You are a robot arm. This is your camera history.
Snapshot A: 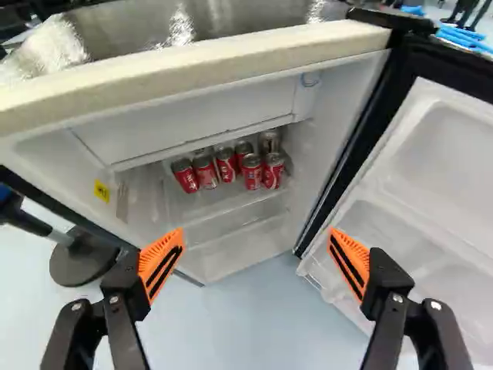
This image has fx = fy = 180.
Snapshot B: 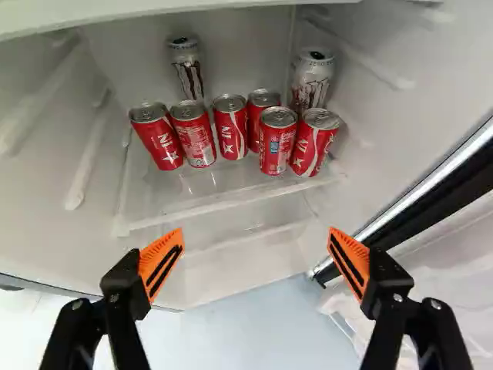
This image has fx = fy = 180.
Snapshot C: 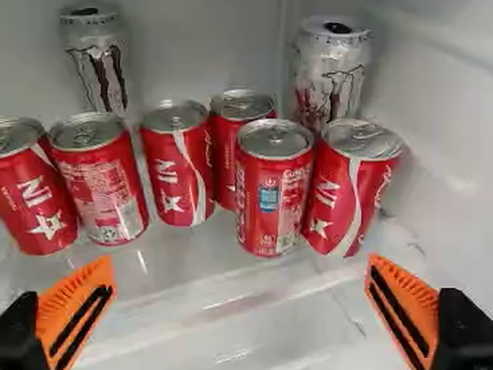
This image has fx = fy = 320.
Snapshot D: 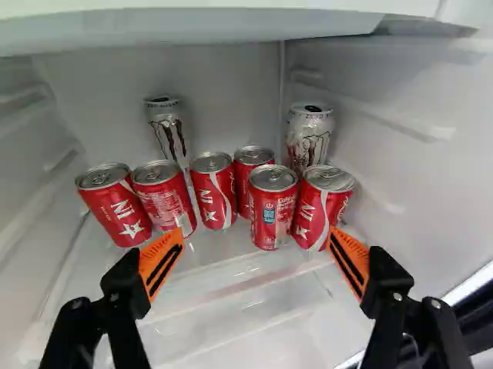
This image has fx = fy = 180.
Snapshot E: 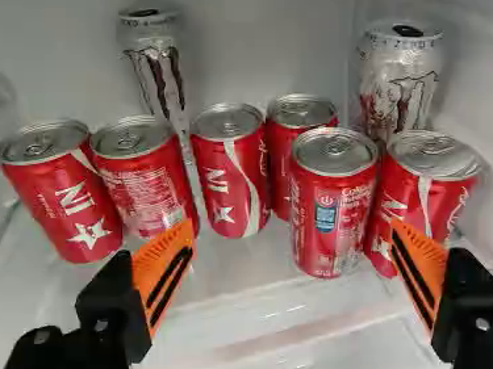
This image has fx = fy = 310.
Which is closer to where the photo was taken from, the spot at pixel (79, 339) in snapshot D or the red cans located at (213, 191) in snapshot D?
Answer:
the spot at pixel (79, 339) in snapshot D
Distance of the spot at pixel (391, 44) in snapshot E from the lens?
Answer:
20.0 cm
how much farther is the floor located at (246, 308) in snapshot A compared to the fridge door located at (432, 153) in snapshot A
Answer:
51.3 cm
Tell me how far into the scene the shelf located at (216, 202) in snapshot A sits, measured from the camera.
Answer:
54.3 cm
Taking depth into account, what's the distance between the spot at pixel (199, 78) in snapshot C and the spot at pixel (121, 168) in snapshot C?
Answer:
20.1 cm
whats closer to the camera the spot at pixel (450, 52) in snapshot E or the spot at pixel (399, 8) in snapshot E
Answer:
the spot at pixel (450, 52) in snapshot E
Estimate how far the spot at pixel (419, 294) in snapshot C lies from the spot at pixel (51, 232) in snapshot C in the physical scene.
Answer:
25.6 cm
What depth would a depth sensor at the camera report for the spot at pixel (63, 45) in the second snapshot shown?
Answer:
23.6 cm
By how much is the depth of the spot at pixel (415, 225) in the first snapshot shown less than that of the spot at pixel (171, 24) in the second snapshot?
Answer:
5.6 cm
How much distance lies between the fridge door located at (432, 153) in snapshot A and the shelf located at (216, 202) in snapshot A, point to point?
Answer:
46.9 cm
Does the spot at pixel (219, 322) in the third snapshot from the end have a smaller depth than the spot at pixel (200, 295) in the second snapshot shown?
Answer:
yes
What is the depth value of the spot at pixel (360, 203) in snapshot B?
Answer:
32.3 cm
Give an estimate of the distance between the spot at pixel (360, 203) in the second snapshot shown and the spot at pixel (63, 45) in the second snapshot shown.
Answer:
50.5 cm
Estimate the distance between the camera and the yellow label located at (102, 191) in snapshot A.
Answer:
27.3 cm
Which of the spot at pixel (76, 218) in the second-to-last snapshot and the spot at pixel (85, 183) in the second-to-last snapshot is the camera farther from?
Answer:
the spot at pixel (76, 218) in the second-to-last snapshot
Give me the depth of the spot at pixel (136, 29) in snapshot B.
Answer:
30.1 cm
